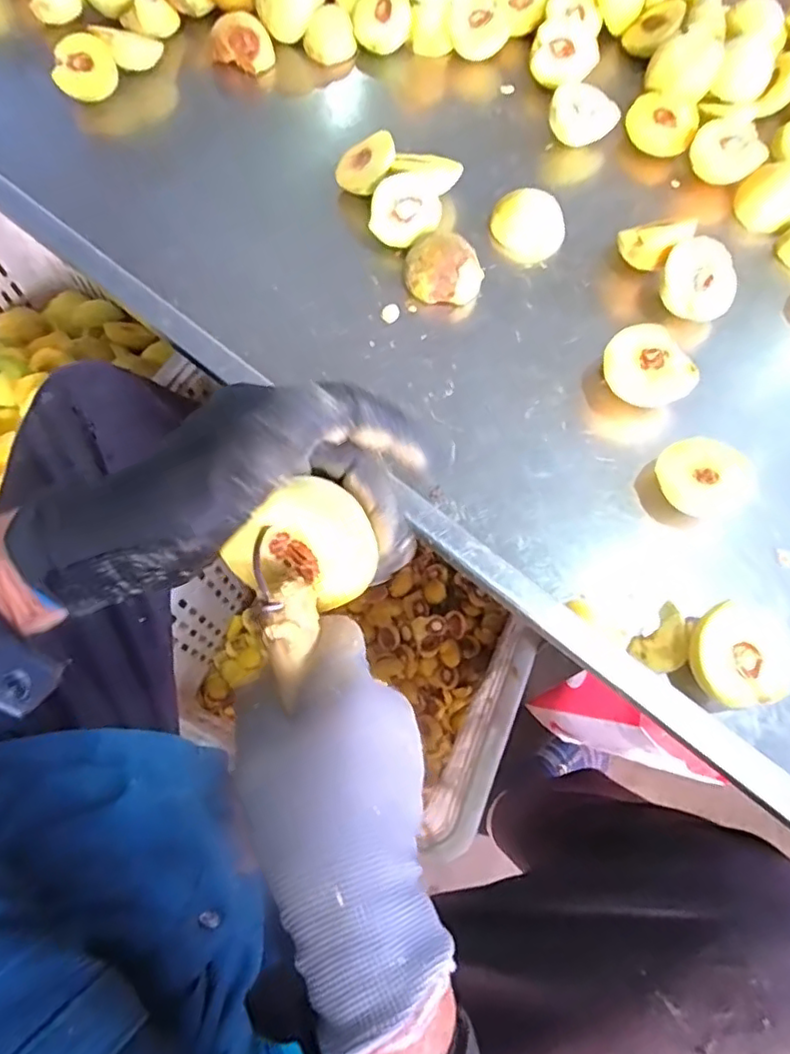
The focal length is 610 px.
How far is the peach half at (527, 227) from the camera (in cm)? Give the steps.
Endpoints: (527, 187), (527, 265)
Actual size ≈ 7.2 cm
Size in pixels = 265 - 187 = 78 px
Depth = focal length × actual size / size in pixels = 610 × 7.2 / 78 = 56.3 cm
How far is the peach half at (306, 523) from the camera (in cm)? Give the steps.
Endpoints: (251, 588), (348, 491)
Actual size ≈ 6.1 cm
Size in pixels = √((348 - 251)² + (588 - 491)²) = 137 px
Depth = focal length × actual size / size in pixels = 610 × 6.1 / 137 = 27.2 cm
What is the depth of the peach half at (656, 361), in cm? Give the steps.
Endpoints: (601, 370), (698, 370)
Actual size ≈ 8.0 cm
Size in pixels = 698 - 601 = 97 px
Depth = focal length × actual size / size in pixels = 610 × 8.0 / 97 = 50.3 cm
